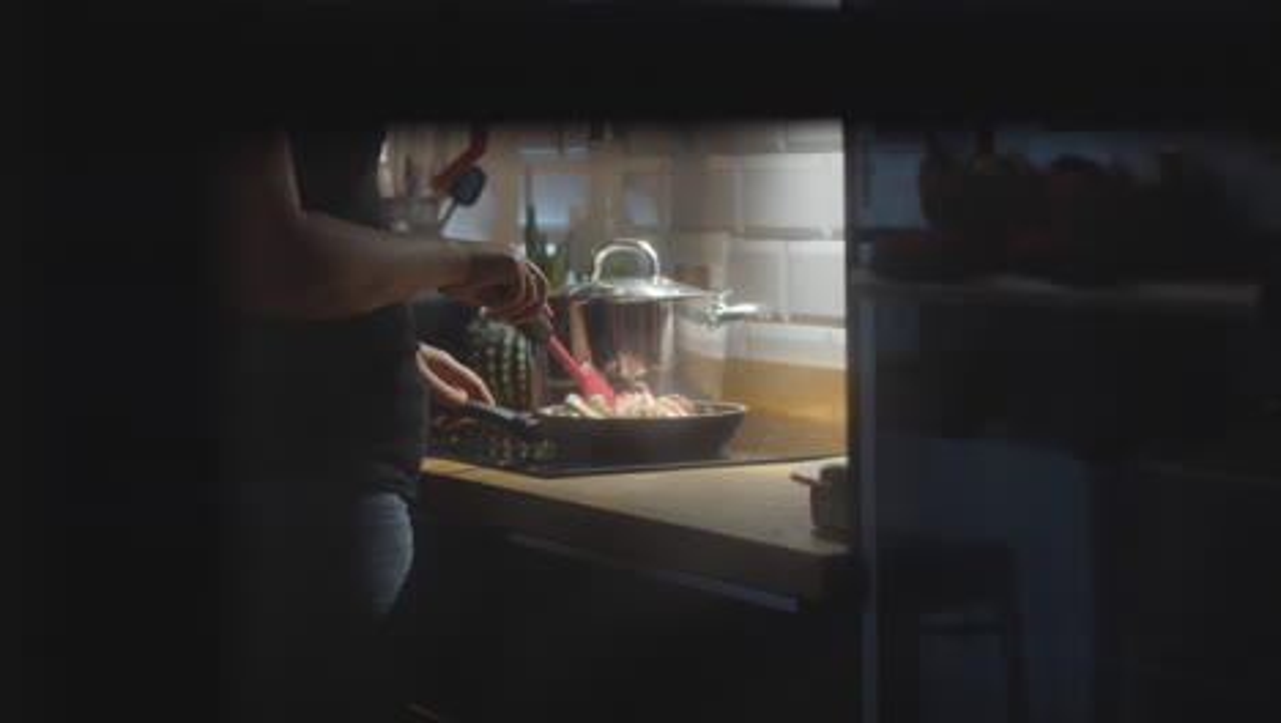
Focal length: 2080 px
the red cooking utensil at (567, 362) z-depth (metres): 2.9
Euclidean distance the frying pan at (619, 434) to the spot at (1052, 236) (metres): 0.8
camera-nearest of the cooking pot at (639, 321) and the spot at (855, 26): spot at (855, 26)
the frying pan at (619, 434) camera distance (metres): 2.7
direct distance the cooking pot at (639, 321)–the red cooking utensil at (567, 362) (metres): 0.1
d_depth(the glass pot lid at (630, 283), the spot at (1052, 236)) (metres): 0.9
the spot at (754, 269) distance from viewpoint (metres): 3.3
